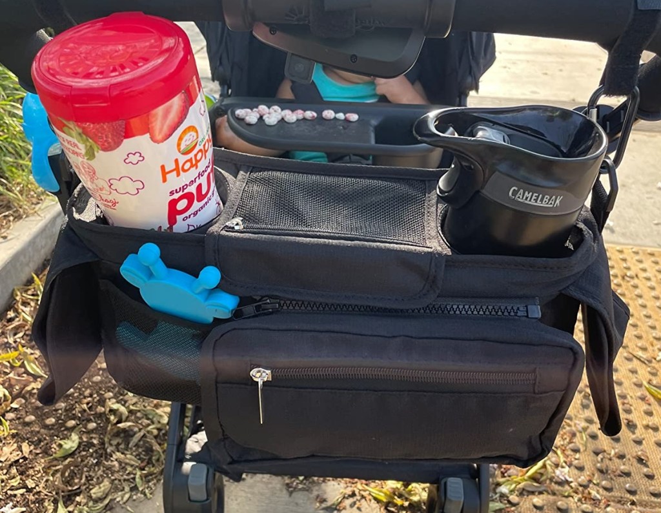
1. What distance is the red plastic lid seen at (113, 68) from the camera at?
494 mm
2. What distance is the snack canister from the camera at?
493 mm
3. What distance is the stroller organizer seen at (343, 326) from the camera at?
551 mm
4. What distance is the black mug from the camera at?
517 mm
